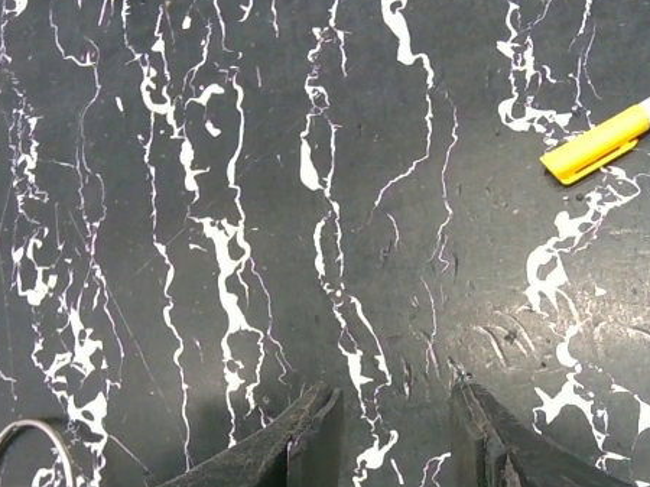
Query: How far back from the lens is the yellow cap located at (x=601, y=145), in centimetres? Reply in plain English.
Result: Looking through the camera, the yellow cap located at (x=601, y=145) is about 22.2 cm away.
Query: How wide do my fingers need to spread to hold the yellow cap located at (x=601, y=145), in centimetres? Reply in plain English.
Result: The real-world width of the yellow cap located at (x=601, y=145) is close to 1.5 cm.
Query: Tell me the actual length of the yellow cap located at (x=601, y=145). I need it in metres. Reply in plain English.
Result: The true length of the yellow cap located at (x=601, y=145), not its pixel size, is 0.041 m.
